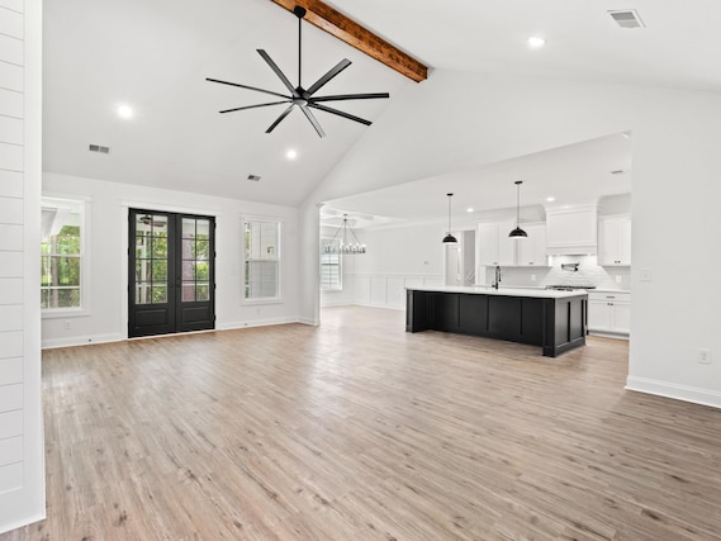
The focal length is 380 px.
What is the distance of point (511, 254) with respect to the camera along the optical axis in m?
9.11

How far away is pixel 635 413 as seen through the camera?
11.1 feet

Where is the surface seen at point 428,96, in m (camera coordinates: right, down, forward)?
(1.03, -2.64, 5.79)

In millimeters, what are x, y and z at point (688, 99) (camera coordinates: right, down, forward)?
(3097, -1618, 3707)

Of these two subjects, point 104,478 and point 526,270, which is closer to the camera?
point 104,478

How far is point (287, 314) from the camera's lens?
8706 millimetres

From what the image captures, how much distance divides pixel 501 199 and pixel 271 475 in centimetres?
730

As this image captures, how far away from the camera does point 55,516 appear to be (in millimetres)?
1860

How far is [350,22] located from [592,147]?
3.27 m

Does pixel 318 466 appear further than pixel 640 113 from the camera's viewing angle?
No

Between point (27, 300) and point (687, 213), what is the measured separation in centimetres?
522

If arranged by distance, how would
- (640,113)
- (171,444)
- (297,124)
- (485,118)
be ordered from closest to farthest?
1. (171,444)
2. (640,113)
3. (485,118)
4. (297,124)

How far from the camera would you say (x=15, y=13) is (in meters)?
1.79

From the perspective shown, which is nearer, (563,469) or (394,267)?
(563,469)

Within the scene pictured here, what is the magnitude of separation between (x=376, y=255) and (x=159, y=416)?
1003 cm

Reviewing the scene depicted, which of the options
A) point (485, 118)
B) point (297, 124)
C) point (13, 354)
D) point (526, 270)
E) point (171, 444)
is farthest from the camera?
point (526, 270)

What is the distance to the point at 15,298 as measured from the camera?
5.86ft

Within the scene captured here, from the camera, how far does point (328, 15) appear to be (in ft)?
13.9

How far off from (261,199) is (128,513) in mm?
6860

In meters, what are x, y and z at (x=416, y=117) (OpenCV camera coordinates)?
(0.88, -2.44, 6.04)

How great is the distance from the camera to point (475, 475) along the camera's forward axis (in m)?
2.33

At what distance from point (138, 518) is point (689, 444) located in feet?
11.9

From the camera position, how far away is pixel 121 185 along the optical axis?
6.34 meters
